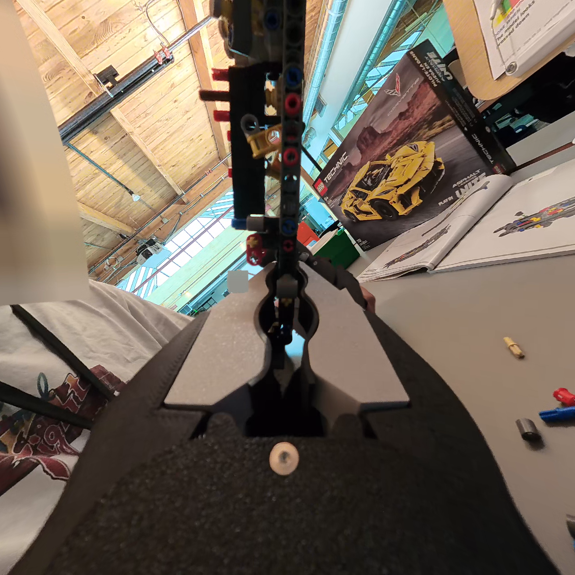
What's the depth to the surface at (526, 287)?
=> about 19.9 centimeters
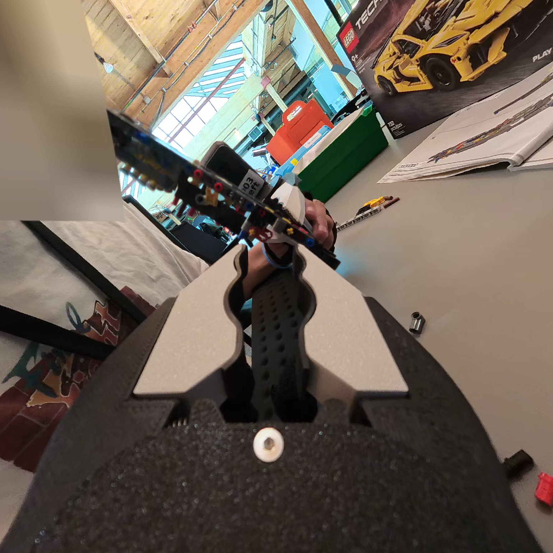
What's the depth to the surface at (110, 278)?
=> about 27.9 centimeters
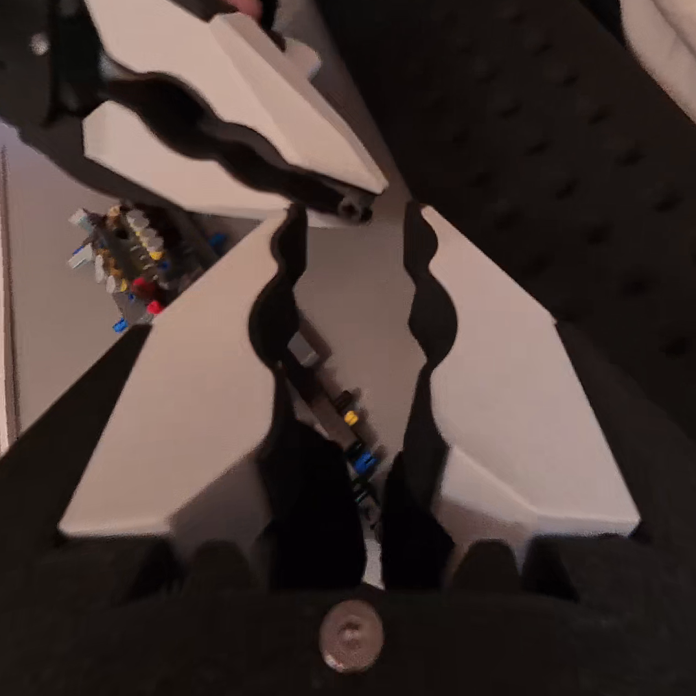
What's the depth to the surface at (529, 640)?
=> about 5.4 centimeters
